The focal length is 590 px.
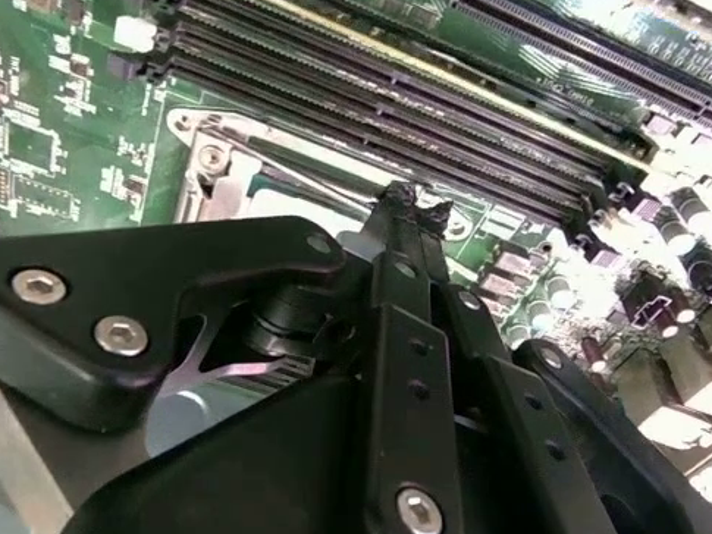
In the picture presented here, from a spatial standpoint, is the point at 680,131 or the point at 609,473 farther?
the point at 680,131

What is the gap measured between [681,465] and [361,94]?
18.0 centimetres

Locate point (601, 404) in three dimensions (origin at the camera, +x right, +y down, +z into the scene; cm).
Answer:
(4.6, 2.6, 11.0)

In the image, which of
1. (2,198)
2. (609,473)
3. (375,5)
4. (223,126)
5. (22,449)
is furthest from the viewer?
(2,198)

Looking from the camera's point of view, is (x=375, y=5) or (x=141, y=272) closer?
(x=141, y=272)

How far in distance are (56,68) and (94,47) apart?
15 mm

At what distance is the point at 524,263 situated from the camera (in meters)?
0.195

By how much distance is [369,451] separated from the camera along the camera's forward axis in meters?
0.068

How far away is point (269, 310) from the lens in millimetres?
107

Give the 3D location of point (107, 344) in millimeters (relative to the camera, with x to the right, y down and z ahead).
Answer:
(-30, 9, 69)

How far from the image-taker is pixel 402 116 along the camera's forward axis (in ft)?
0.551

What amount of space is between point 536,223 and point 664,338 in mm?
76

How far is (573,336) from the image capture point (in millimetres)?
223

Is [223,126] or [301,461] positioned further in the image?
[223,126]

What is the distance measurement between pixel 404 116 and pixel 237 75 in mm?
49

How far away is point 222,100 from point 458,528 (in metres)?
0.146

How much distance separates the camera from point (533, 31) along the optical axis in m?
0.146

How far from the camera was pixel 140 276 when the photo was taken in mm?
82

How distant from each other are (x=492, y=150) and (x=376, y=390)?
0.115 m

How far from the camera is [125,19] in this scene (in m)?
0.143

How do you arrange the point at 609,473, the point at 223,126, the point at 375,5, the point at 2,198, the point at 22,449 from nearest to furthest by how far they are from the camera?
the point at 22,449, the point at 609,473, the point at 375,5, the point at 223,126, the point at 2,198

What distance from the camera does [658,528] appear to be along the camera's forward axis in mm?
88

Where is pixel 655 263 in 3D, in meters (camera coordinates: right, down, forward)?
(0.103, -0.001, 0.200)
